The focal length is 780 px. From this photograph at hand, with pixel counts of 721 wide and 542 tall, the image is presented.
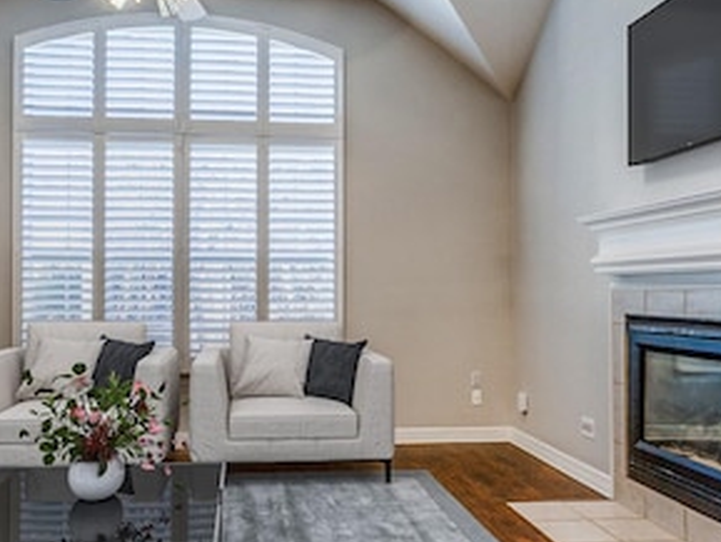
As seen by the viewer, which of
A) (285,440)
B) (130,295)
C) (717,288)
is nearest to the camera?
(717,288)

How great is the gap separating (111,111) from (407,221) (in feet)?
7.33

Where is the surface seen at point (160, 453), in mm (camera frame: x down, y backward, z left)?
(684, -2889, 752)

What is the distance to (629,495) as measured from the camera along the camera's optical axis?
3.89m

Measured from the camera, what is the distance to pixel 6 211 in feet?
17.2

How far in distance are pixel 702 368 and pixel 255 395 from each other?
248 centimetres

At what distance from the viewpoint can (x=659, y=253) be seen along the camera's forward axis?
343cm

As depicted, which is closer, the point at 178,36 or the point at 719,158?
the point at 719,158

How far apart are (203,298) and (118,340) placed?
0.81 meters

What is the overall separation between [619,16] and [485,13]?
1.13 m

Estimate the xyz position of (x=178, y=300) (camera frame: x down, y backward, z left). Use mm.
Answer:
(210, -5391, 1279)

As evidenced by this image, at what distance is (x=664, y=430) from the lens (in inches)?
145

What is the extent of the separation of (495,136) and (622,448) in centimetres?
262

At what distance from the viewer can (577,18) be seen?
467 centimetres

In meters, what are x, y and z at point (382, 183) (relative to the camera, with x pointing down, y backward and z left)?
(-0.63, -5.61, -0.15)

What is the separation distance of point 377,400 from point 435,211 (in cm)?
183

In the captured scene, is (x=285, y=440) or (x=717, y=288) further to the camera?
(x=285, y=440)

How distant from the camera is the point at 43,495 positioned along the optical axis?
284 cm

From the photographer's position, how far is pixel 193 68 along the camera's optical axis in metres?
5.49

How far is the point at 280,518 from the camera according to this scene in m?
3.68

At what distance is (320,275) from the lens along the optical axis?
556 cm

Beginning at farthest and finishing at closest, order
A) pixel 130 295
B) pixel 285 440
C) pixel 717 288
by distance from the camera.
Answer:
pixel 130 295 → pixel 285 440 → pixel 717 288

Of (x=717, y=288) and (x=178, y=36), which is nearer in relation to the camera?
(x=717, y=288)
